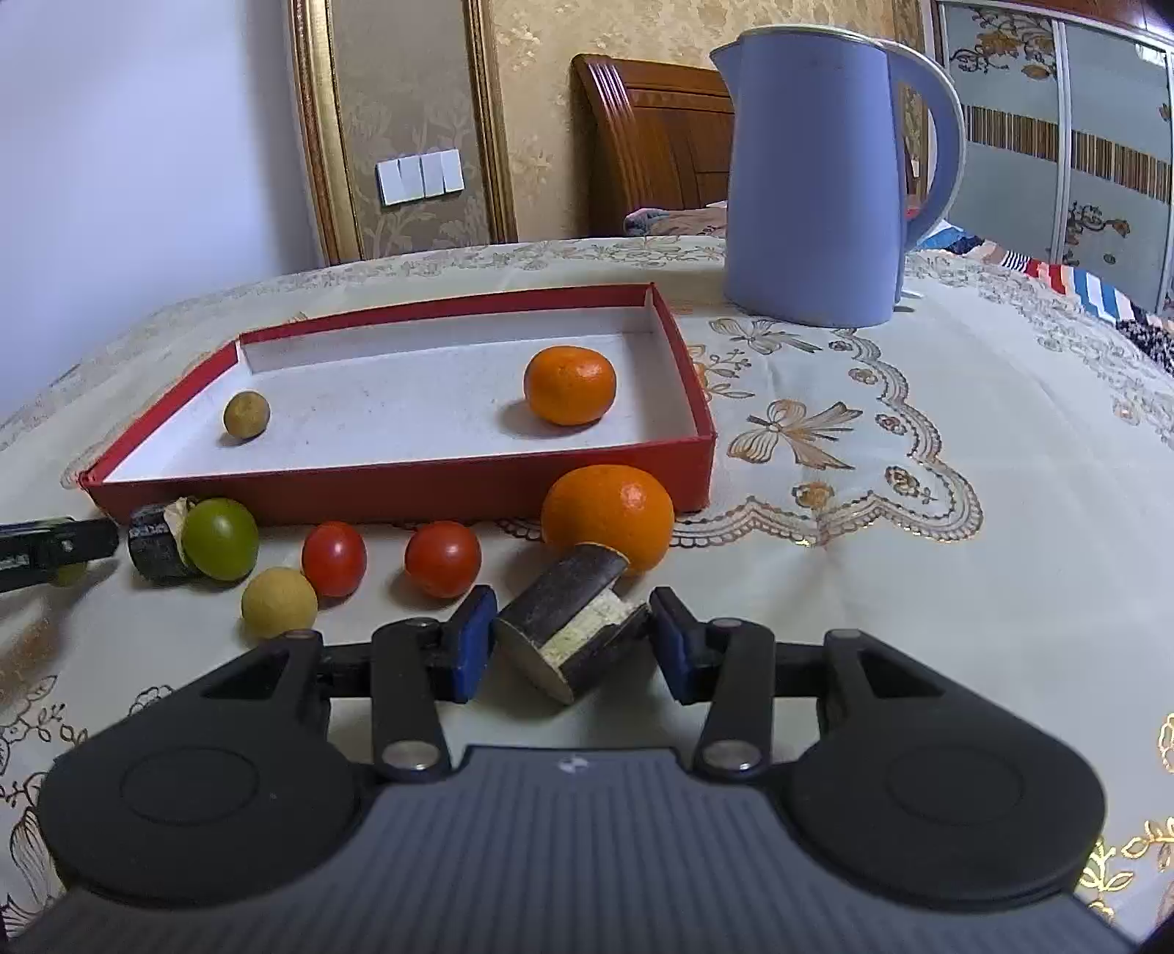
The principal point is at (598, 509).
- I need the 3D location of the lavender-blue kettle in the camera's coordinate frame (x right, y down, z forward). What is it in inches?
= [7.1, -6.6, 13.5]
